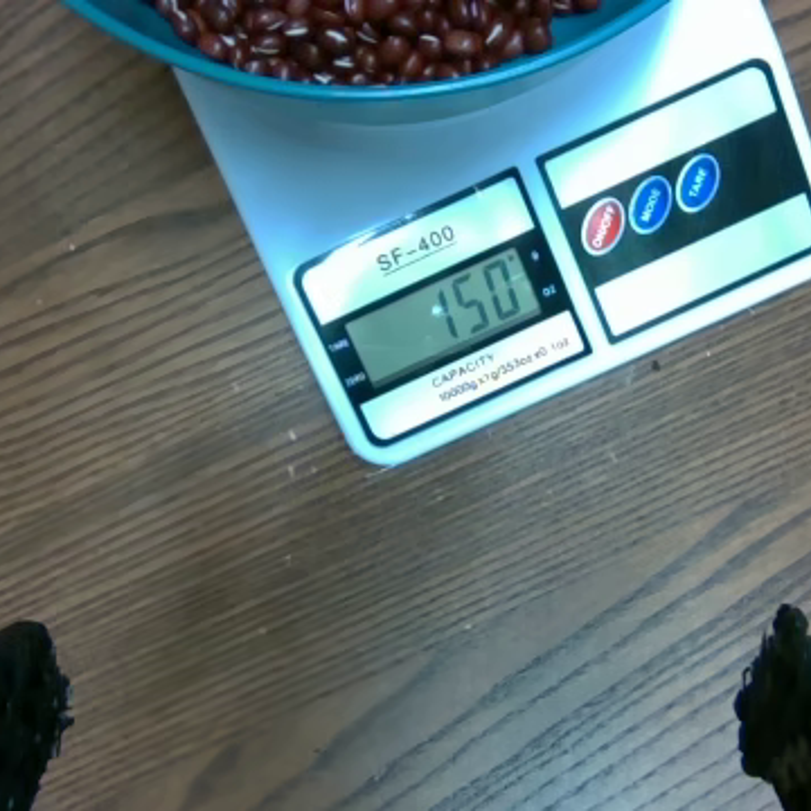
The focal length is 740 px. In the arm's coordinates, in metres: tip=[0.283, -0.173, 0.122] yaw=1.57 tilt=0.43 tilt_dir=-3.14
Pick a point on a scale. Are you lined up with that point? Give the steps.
Scale: pixel (688, 271)
Where the gripper would land: (417, 506)
Gap right in the image ≈ 0.076 m
Gap up in the image ≈ 0.070 m
Image right, in the arm's axes = (cos(yaw), sin(yaw)) = (cos(1.57), sin(1.57)) = (0.001, 1.000)
Image up, in the arm's axes = (-sin(yaw), cos(yaw)) = (-1.000, 0.001)
Move = gap right · image right + gap up · image up = 0.076 · (0.001, 1.000) + 0.070 · (-1.000, 0.001) = (-0.070, 0.076) m
Goal = tip + move = (0.283, -0.173) + (-0.070, 0.076) = (0.213, -0.097) m
Distance to move = √((-0.070)² + 0.076²) = 0.103 m
Lined up (within 0.02 m)? 0.103 ≥ 0.02, so no
